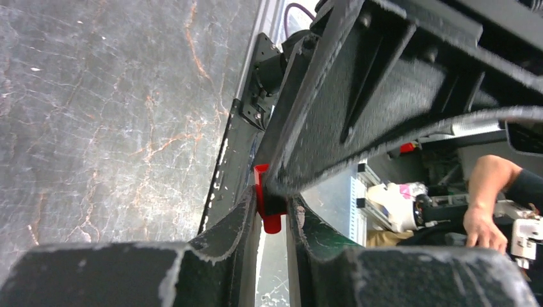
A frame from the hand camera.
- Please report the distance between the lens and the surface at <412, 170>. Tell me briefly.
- About 423.5 cm from the camera.
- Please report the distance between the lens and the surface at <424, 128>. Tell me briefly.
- 11.1 cm.
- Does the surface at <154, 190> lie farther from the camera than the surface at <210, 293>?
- Yes
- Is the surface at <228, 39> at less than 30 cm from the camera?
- No
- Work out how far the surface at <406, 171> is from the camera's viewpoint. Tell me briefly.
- Around 395.5 cm.
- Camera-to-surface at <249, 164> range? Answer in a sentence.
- The camera is 46.2 cm from the surface at <249, 164>.
